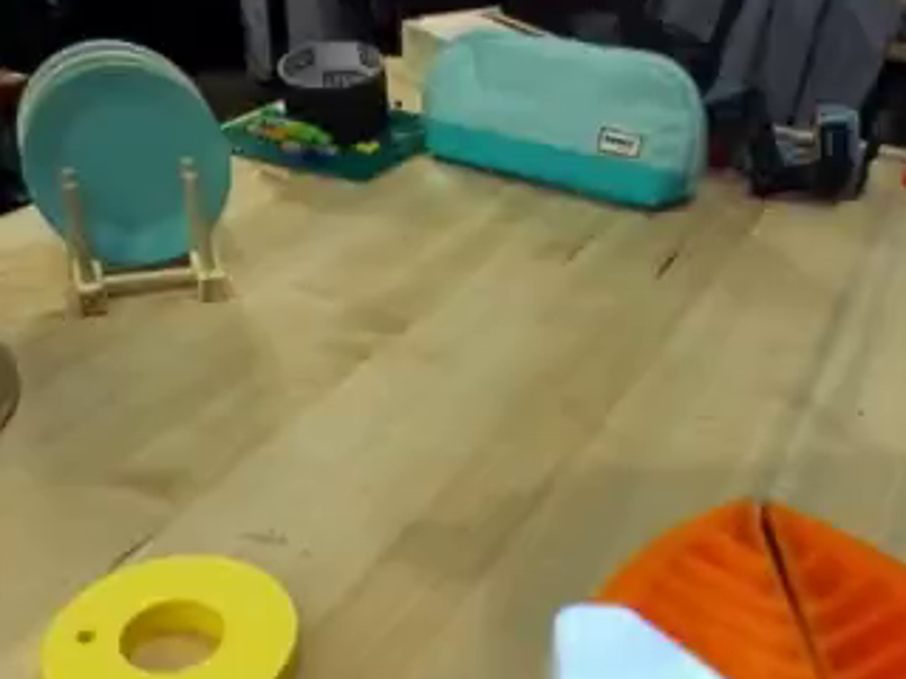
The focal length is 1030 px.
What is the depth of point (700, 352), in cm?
58.9
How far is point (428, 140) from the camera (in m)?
0.826
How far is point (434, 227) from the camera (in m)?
0.718
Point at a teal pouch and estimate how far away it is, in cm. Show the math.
Location: (567, 114)
Endpoints: (427, 93), (703, 139)
Apparent size = √((703 - 427)² + (139 - 93)²) = 280 px
Physical size ≈ 22.1 cm
Distance from the camera = focal length · physical size / apparent size = 1030 · 22.1 / 280 = 81.3 cm
